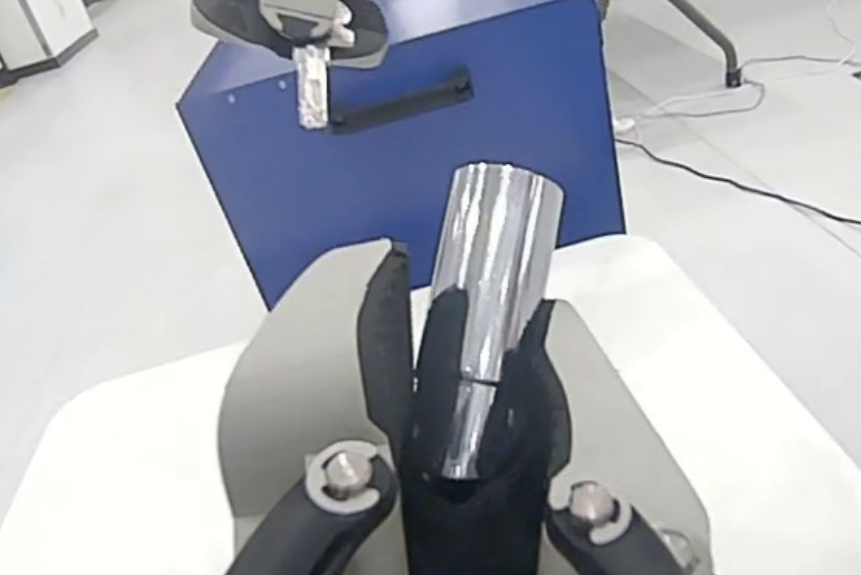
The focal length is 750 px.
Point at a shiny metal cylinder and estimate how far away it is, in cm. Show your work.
Pixel: (504, 214)
Edge pixels: (448, 478), (512, 167)
Span in pixels = √((512 - 448)² + (478 - 167)²) = 318 px
True span ≈ 5.1 cm
Depth = focal length · true span / span in pixels = 750 · 5.1 / 318 = 12.0 cm
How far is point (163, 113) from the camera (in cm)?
383.7
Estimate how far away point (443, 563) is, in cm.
10.7
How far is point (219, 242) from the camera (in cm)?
241.9
